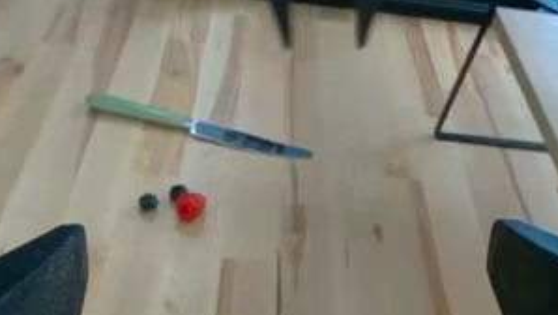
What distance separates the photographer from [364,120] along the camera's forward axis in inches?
24.44

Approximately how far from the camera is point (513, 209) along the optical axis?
0.559 metres

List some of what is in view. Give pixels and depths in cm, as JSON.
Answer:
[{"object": "small dark berry", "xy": [148, 201], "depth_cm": 49.7}, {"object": "red berry", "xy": [193, 209], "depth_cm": 49.1}]

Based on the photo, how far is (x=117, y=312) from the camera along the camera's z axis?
1.399 feet

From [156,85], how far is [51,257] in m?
0.541

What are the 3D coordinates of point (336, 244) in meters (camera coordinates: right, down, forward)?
(0.045, 0.071, 0.500)

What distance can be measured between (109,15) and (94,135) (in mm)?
208

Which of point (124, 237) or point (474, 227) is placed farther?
point (474, 227)

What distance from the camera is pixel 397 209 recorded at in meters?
0.538

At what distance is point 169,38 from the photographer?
679 millimetres

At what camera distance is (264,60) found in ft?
2.211

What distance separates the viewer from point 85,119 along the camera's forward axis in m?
0.565

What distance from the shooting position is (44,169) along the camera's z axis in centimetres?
51.2

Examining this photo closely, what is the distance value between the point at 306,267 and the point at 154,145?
0.597 feet

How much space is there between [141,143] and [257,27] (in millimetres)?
241

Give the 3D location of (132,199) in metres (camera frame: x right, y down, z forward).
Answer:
(-0.123, 0.035, 0.503)

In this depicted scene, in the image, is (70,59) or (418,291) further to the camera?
(70,59)

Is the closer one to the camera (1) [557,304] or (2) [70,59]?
(1) [557,304]
